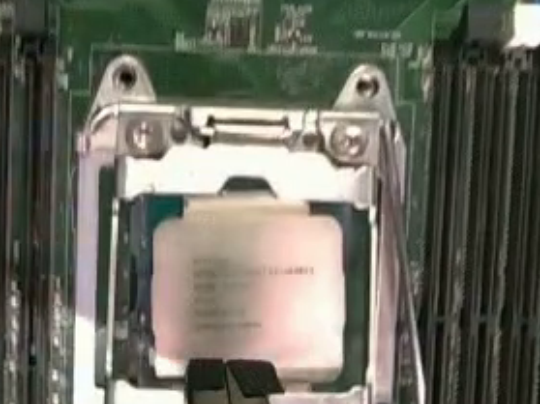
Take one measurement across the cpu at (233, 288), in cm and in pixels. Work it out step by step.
True size ≈ 4.4 cm
Edge pixels: (151, 288), (345, 288)
Size in pixels = 345 − 151 = 194 px
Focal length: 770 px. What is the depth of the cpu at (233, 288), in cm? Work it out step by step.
Distance = focal length × true size ÷ size in pixels = 770 × 4.4 ÷ 194 = 17.5 cm
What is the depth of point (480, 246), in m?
0.18
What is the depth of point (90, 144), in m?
0.18
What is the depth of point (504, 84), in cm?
17.8
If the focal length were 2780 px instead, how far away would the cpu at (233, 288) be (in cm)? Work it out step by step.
Distance = focal length × true size ÷ size in pixels = 2780 × 4.4 ÷ 194 = 63.1 cm
